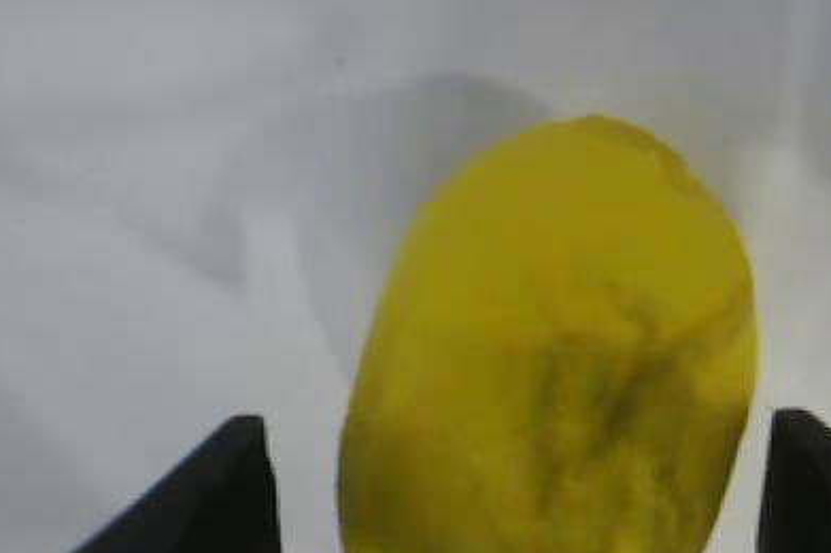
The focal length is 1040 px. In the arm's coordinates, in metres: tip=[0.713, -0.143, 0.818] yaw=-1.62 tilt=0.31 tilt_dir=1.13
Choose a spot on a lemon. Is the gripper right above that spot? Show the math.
Lemon: at (549, 434)
Going straight down, the gripper lands at: (513, 484)
Gap right in the picture ~ 0.006 m
Gap up in the picture ~ 0.010 m
Picture right, in the arm's axes = (cos(yaw), sin(yaw)) = (cos(-1.62), sin(-1.62)) = (-0.049, -0.999)
Picture up, in the arm's axes = (-sin(yaw), cos(yaw)) = (0.999, -0.049)
Move = gap right * picture right + gap up * picture up = 0.006 * (-0.049, -0.999) + 0.010 * (0.999, -0.049) = (0.010, -0.006) m
Target = tip + move = (0.713, -0.143) + (0.010, -0.006) = (0.723, -0.149) m
Distance to move = sqrt(0.010**2 + (-0.006)**2) = 0.012 m
Lined up (within 0.02 m)? 0.012 < 0.02, so yes
